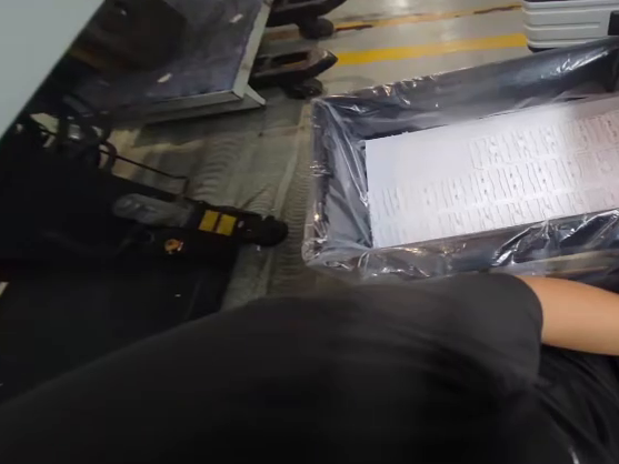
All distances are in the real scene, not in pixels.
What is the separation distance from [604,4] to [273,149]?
4.385 ft

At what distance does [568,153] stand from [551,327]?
0.393m

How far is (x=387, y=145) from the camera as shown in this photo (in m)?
0.659

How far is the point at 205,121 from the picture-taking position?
1.958m

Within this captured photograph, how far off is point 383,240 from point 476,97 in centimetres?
33.6

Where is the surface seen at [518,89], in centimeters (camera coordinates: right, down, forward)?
(27.6, -28.5, 45.2)

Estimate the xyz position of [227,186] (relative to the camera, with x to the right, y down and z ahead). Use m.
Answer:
(-0.283, -0.243, 1.748)

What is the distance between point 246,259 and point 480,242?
1262mm

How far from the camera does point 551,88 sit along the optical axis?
43.1 centimetres

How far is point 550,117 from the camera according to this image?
1.615 feet

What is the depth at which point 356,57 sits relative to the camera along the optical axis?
1.463 meters

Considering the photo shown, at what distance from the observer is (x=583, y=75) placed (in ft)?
1.319

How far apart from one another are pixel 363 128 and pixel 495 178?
28.1cm

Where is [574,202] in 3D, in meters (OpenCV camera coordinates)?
(0.358, -0.056, 0.424)

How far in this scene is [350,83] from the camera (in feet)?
5.319

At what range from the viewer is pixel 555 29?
66.4 centimetres

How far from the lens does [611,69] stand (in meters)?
0.387
